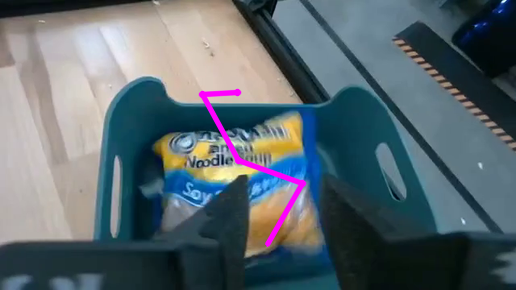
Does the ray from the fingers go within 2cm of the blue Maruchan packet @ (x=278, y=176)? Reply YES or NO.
NO
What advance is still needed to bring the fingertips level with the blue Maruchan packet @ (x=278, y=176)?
approx. 9.1cm
